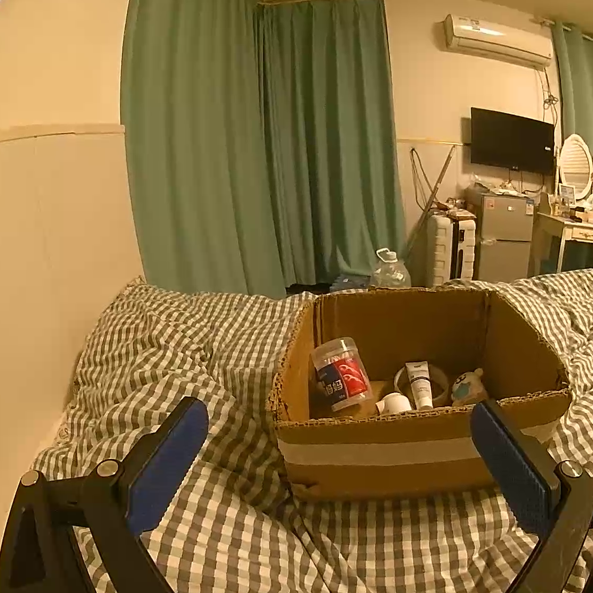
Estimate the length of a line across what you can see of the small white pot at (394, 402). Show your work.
True size ≈ 4.1 cm
Opposite edges: (377, 407), (409, 400)
Size in pixels = √((409 - 377)² + (407 - 400)²) = 33 px
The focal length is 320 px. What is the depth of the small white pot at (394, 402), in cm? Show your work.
Distance = focal length × true size / size in pixels = 320 × 4.1 / 33 = 39.8 cm
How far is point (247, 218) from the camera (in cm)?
175.7
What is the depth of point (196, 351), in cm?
51.0
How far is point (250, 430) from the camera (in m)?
0.344
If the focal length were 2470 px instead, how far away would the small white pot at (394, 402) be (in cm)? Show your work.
Distance = focal length × true size / size in pixels = 2470 × 4.1 / 33 = 306.9 cm
